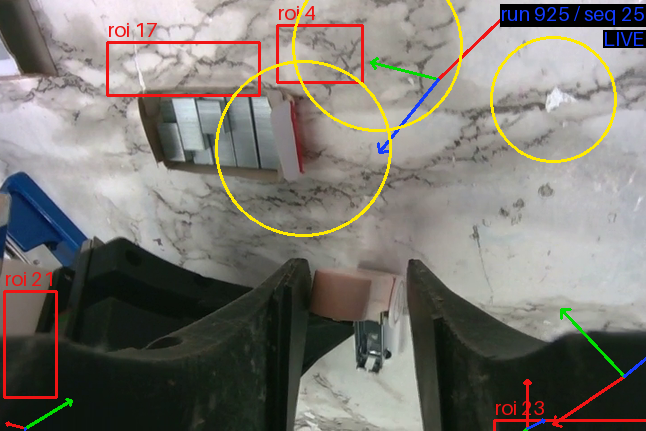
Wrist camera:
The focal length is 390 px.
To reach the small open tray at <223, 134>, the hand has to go left.
